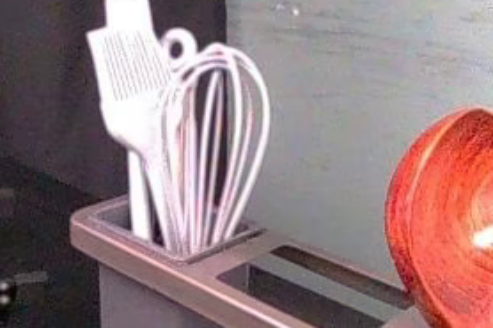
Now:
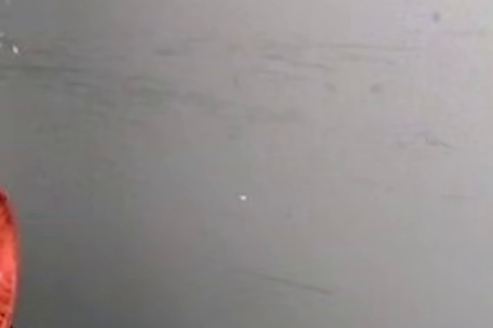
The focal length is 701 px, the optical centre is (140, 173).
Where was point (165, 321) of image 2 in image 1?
hidden
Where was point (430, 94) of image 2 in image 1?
out of view
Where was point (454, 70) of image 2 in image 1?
out of view
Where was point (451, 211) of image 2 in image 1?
out of view
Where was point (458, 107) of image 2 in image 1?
out of view
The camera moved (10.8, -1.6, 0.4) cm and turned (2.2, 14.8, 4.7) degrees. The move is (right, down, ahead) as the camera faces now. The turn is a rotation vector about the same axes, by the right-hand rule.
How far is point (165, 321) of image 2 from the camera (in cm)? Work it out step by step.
In image 1: hidden, so can't triangulate
Depth by eye ≈ 88.8 cm
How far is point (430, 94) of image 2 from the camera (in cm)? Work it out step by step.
In image 1: out of view, so can't triangulate
Depth by eye ≈ 64.5 cm
